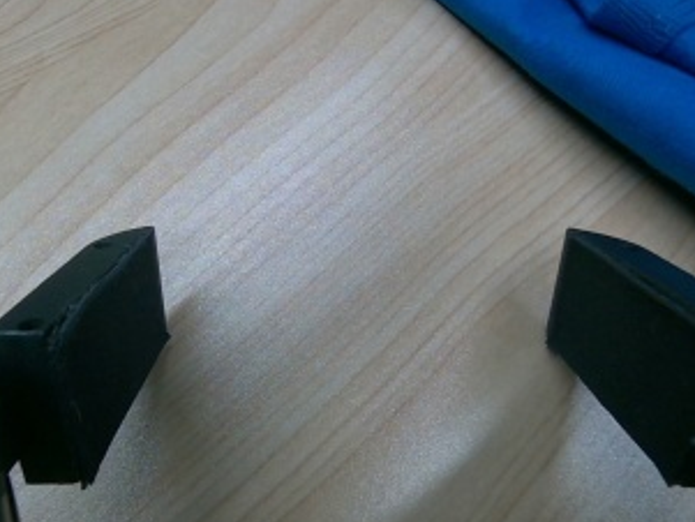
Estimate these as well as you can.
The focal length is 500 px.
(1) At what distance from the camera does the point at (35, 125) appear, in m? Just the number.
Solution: 0.119
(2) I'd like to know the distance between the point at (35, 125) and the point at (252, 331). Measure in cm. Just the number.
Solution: 7.8
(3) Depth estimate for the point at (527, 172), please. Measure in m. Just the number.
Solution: 0.121
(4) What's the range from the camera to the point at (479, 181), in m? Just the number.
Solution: 0.119
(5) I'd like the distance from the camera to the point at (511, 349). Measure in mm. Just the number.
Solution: 102
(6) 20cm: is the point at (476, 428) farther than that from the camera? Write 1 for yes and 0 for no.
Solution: 0
